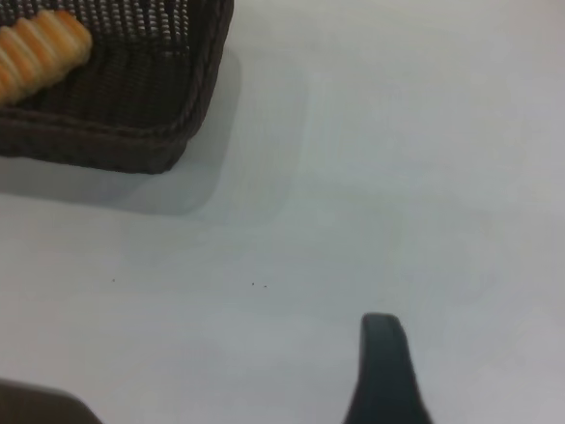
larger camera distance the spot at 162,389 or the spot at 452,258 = spot at 452,258
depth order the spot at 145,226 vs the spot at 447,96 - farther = spot at 447,96
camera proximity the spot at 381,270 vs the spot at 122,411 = spot at 122,411
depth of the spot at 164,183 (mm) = 502
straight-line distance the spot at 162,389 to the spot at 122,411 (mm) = 30
